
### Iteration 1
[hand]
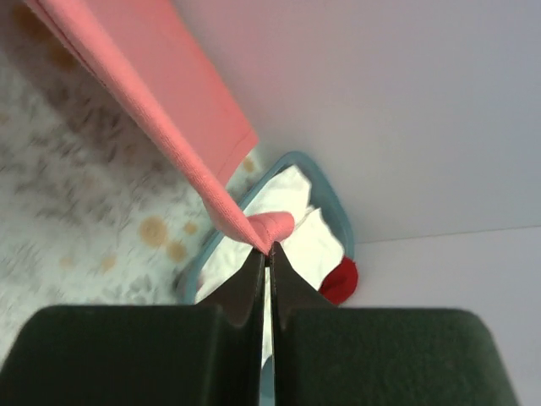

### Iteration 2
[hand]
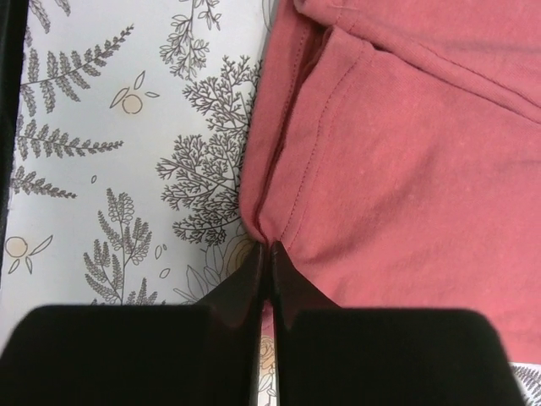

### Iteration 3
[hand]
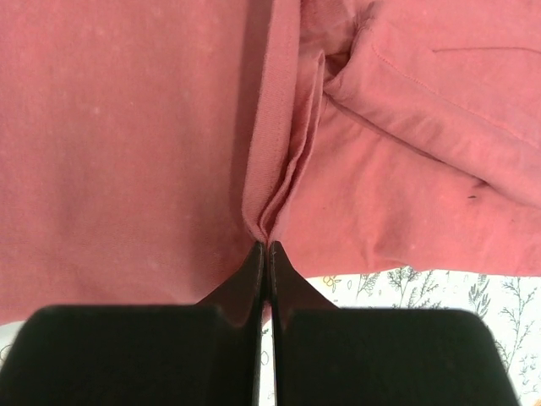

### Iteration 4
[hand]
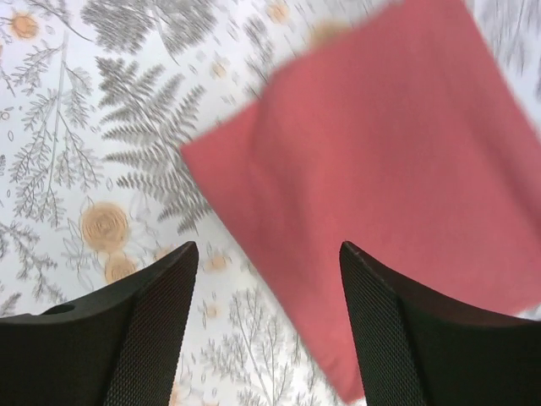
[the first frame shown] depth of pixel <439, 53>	399 millimeters
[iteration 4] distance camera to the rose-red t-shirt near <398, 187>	244 millimeters
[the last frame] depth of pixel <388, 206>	244 millimeters
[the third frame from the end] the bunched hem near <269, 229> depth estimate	144 millimeters
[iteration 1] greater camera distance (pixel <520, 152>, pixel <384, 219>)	pixel <384, 219>
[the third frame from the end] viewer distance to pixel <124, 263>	141 millimeters
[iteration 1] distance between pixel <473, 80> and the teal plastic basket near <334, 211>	299 millimeters
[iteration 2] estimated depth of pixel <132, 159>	134 millimeters
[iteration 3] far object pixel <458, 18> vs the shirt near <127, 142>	pixel <458, 18>
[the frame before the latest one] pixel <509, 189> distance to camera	226 millimeters
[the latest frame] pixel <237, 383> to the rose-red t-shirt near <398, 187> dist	206 millimeters
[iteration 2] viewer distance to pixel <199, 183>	141 millimeters
